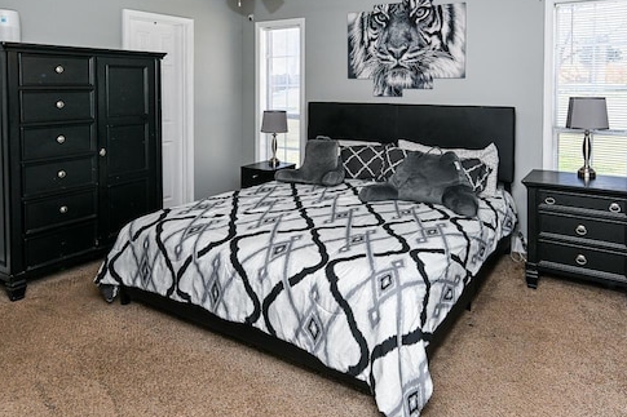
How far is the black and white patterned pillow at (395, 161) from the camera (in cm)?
449.6
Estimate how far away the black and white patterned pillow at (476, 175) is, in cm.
411.7
